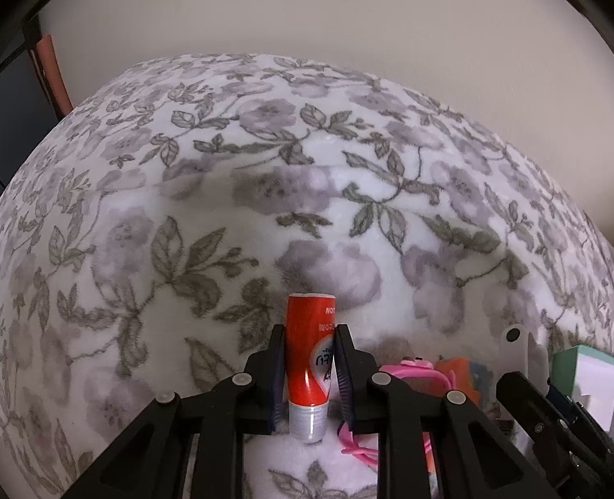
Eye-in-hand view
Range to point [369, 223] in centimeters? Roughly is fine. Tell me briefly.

Its depth is about 17 centimeters.

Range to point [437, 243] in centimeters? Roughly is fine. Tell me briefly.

Its depth is about 17 centimeters.

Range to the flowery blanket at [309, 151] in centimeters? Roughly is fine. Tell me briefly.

Its depth is about 20 centimeters.

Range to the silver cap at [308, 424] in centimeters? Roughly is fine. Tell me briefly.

Its depth is about 10 centimeters.

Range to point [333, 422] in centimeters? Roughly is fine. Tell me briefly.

Its depth is about 11 centimeters.

